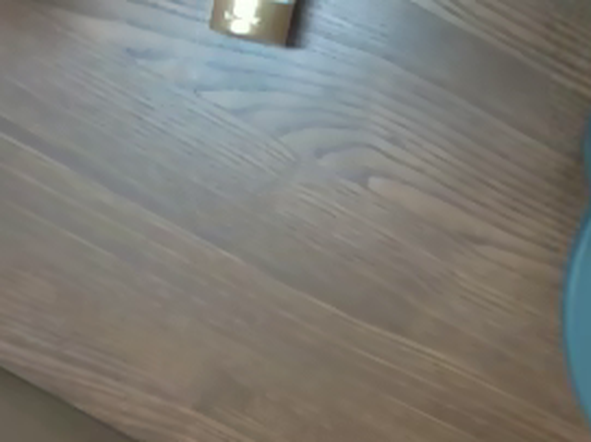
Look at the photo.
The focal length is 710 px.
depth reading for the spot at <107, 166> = 51.1 cm
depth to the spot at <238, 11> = 42.8 cm
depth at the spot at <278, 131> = 47.9 cm
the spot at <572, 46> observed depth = 42.2 cm
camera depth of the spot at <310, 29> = 45.7 cm
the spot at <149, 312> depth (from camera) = 53.2 cm
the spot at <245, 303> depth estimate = 51.5 cm
